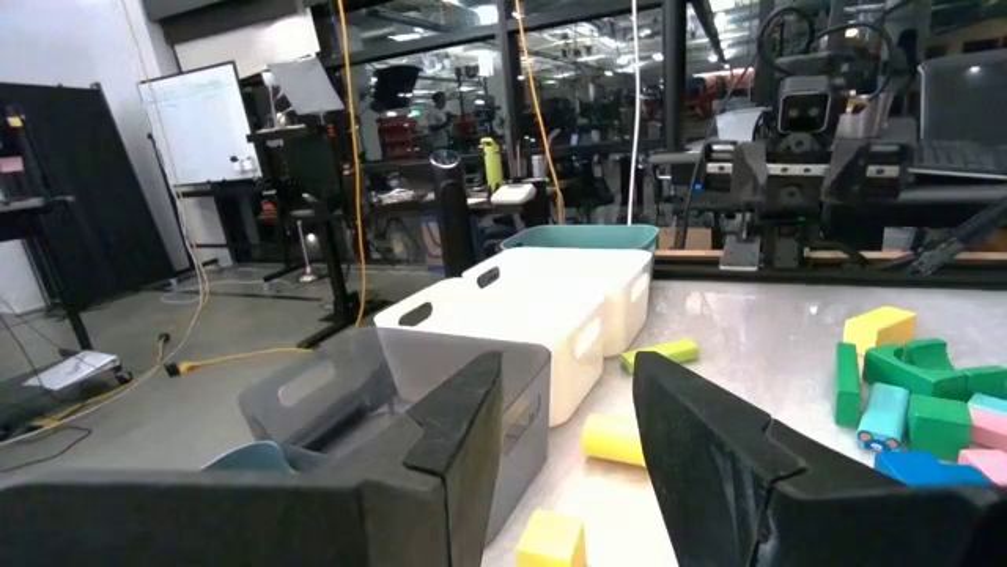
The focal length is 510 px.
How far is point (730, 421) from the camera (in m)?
0.072
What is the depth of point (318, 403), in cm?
41.6
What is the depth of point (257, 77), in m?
3.914
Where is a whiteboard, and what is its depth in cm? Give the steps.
Pixel: (203, 122)
Edges: (186, 73), (213, 181)
Apparent span = √((213 - 186)² + (181 - 73)²) = 111 px
Physical span ≈ 82.3 cm
Distance from the camera = focal length × physical span / apparent span = 510 × 82.3 / 111 = 378.1 cm
